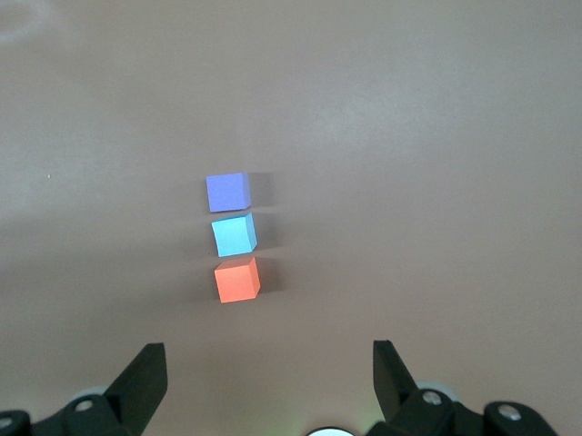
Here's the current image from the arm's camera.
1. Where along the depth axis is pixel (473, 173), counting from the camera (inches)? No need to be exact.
roughly 24 in
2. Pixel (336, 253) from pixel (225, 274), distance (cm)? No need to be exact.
roughly 21 cm
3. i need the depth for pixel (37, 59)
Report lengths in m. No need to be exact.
roughly 0.63 m
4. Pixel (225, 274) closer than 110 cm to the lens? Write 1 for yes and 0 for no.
1
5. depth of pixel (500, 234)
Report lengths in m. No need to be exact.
roughly 0.63 m
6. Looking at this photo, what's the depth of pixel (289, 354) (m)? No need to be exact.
roughly 0.69 m
